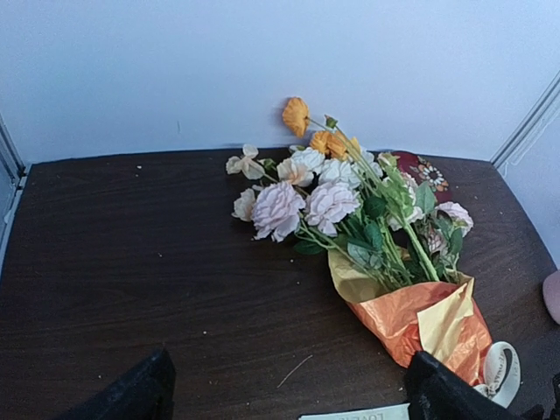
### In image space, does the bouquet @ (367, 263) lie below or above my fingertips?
above

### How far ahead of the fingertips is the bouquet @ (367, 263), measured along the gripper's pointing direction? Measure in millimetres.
236

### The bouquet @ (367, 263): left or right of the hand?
right

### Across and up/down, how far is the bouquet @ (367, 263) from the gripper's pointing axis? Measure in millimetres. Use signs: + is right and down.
(95, 110)

